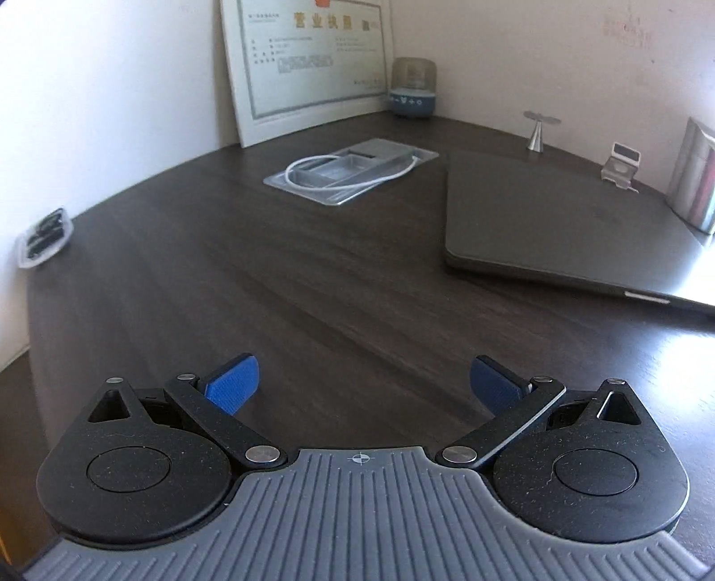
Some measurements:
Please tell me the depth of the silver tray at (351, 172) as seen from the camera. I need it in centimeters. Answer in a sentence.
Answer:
Relative to the camera, the silver tray at (351, 172) sits at a depth of 34.7 cm.
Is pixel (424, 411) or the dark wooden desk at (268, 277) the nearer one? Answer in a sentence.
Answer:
When pixel (424, 411) and the dark wooden desk at (268, 277) are compared by distance to the camera, the closer is pixel (424, 411).
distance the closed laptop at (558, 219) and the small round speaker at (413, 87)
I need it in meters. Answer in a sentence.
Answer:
The direct distance between the closed laptop at (558, 219) and the small round speaker at (413, 87) works out to 0.418 m.
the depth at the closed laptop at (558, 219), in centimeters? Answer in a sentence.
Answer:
From the lens, the closed laptop at (558, 219) is about 24.7 cm away.
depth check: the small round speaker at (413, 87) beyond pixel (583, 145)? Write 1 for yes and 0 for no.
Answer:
1
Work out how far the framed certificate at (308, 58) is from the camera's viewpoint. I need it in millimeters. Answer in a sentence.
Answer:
From the viewpoint of this photo, the framed certificate at (308, 58) is 441 mm away.
